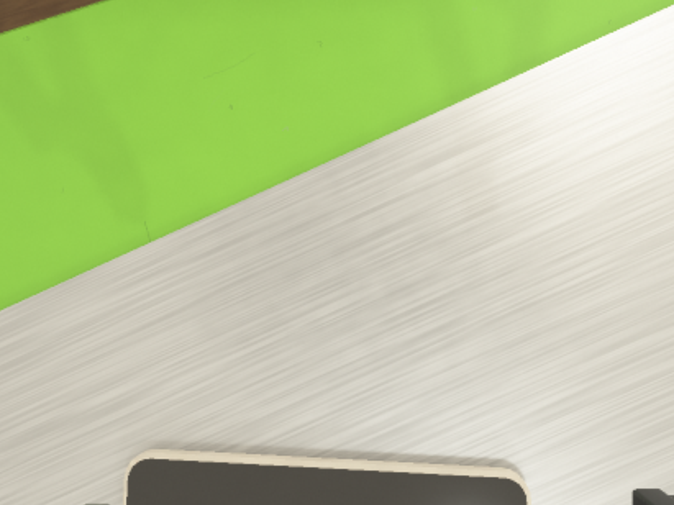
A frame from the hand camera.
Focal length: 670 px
What's the depth of the spot at pixel [437, 471] in this frame? 25.2 centimetres
Need depth of the spot at pixel [292, 161] from the camera. 27.1 centimetres
distance camera the spot at pixel [71, 440] 27.0 centimetres
In this picture, how far from the camera is the spot at pixel [22, 304]? 27.4 centimetres
Report the point-to-point distance between the spot at pixel [437, 471] and the spot at pixel [292, 161]. 13.3 centimetres
For this image, determine the depth of the spot at pixel [519, 405]. 25.9 centimetres
